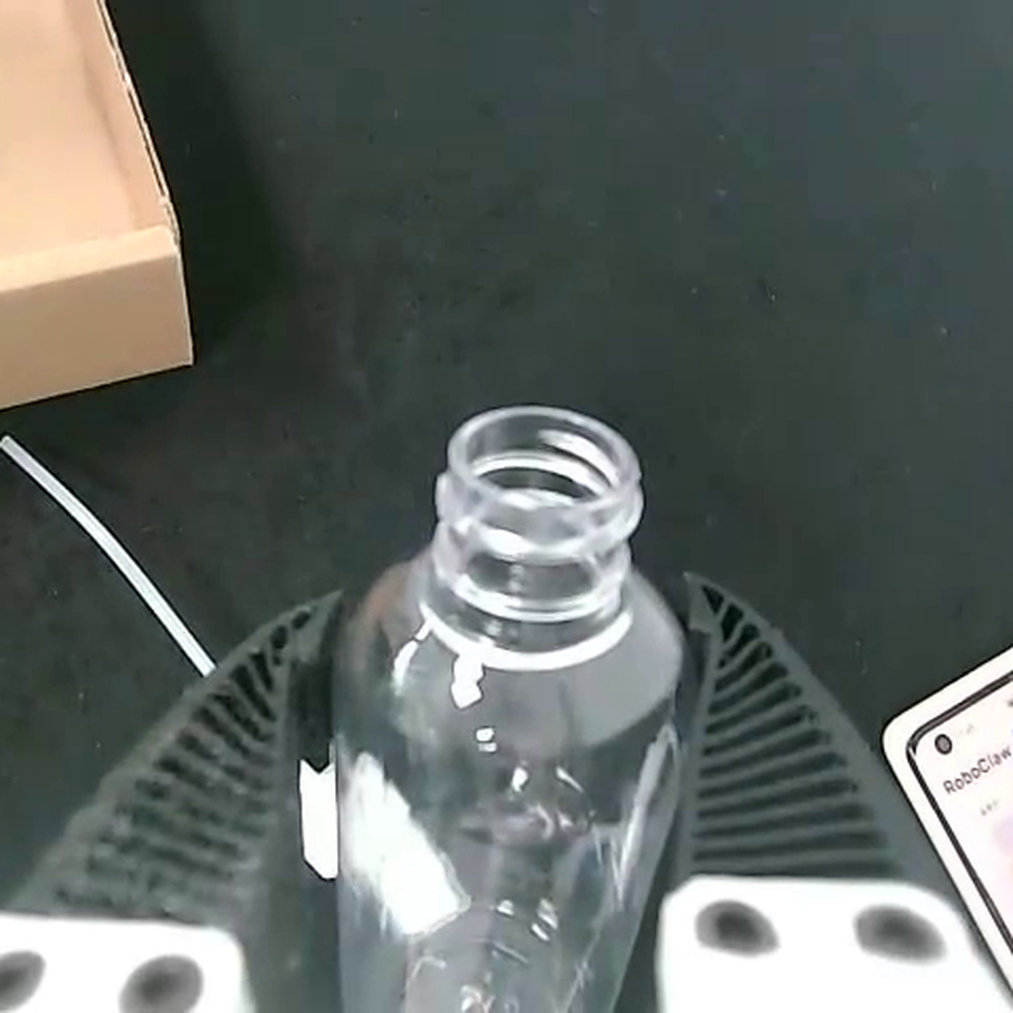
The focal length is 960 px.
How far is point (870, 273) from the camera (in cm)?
29.1
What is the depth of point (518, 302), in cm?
26.1
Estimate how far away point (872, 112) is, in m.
0.312
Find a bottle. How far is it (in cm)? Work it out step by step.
Location: (511, 663)
Endpoints: (336, 710), (672, 710)
Apparent span = 672 - 336 = 336 px
Physical span ≈ 4.0 cm
Distance = focal length · physical span / apparent span = 960 · 4.0 / 336 = 11.4 cm
